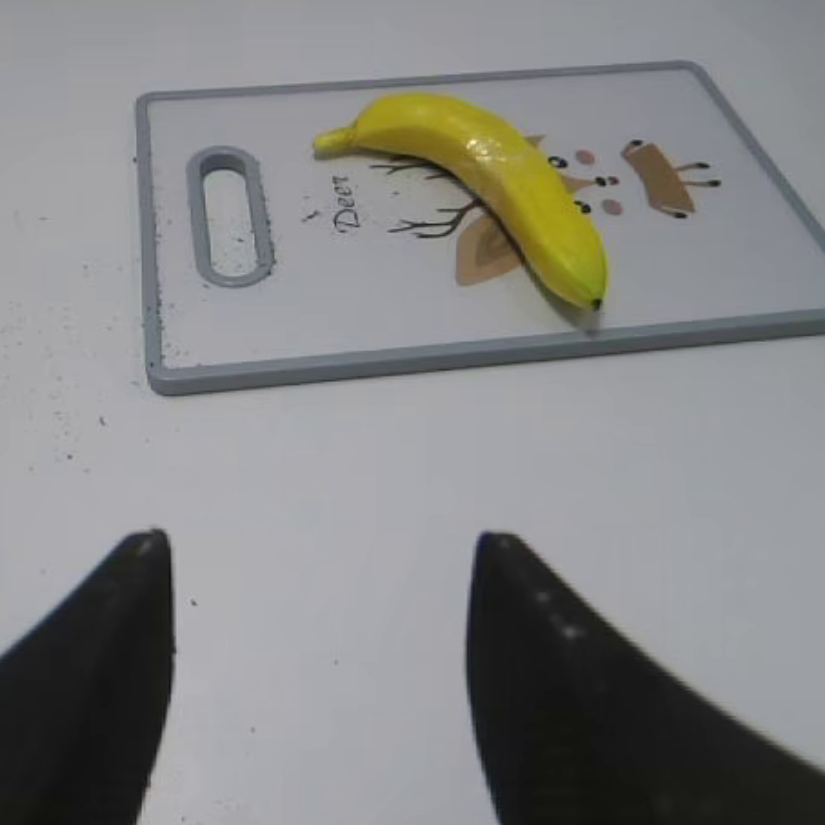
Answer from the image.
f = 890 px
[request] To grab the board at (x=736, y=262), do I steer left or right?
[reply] right
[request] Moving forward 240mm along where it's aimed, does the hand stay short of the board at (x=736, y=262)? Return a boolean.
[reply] true
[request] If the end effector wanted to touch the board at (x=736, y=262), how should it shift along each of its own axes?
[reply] right 219mm, down 41mm and forward 352mm
